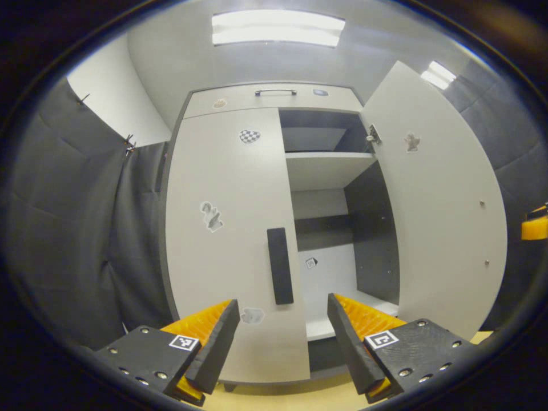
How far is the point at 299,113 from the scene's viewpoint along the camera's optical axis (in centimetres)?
45.4

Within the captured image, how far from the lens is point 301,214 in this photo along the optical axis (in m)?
0.65

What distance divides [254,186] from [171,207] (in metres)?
0.19

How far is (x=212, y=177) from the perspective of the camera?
1.194ft

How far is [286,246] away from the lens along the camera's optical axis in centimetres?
28.9

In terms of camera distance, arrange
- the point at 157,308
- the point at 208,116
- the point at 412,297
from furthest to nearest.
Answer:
the point at 157,308, the point at 208,116, the point at 412,297

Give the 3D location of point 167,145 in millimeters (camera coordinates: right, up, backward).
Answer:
(-718, 460, -1016)

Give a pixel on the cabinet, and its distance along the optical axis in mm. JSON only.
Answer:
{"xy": [270, 94], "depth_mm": 453}

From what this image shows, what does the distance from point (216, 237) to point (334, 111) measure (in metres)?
0.49

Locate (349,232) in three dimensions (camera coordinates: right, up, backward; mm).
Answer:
(285, -113, -640)

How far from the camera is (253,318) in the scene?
0.28 meters

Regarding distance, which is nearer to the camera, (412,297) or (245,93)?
(412,297)

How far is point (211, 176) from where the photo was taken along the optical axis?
0.36m

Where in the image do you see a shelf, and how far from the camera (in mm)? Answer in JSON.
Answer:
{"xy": [327, 168], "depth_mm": 479}

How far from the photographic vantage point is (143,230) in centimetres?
81.5

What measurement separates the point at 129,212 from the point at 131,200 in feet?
0.29

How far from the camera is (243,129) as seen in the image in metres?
0.41

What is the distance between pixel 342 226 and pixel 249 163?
45.2cm

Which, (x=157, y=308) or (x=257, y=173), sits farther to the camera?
(x=157, y=308)
